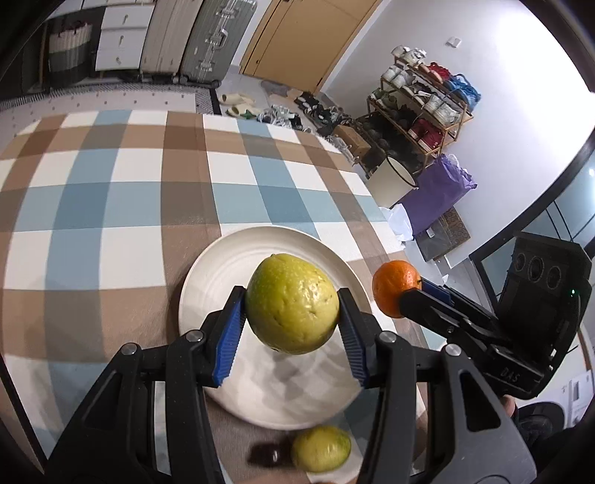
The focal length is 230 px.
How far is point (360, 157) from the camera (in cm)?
176.5
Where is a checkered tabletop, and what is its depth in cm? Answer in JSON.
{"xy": [112, 193], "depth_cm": 23.2}
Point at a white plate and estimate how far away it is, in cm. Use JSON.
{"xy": [208, 283], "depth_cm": 23.0}
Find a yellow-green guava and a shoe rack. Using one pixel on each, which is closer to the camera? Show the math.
Yellow-green guava: pixel (292, 303), depth ≈ 10.7 cm
Shoe rack: pixel (420, 108), depth ≈ 133.8 cm
Depths: 10.7 < 133.8
Answer: yellow-green guava
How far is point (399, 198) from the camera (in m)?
1.487
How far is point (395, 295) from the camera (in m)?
0.157
